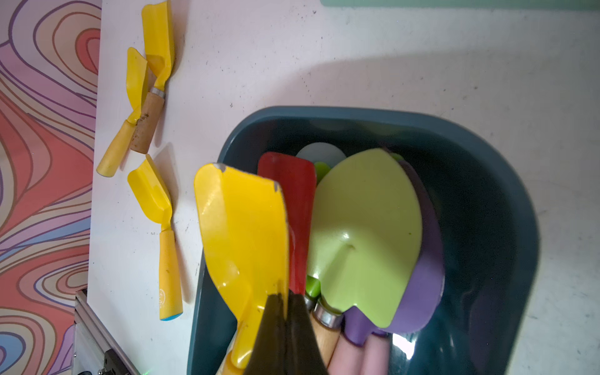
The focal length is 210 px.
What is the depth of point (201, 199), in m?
0.123
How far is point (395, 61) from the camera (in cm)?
15.0
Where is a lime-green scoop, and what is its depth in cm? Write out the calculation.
Location: (367, 225)
Edges: (358, 307), (375, 149)
Apparent span = √((375 − 358)² + (307 − 149)²) = 159 px
True span ≈ 9.0 cm
Depth = focal length × true span / apparent span = 210 × 9.0 / 159 = 11.9 cm
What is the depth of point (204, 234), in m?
0.130
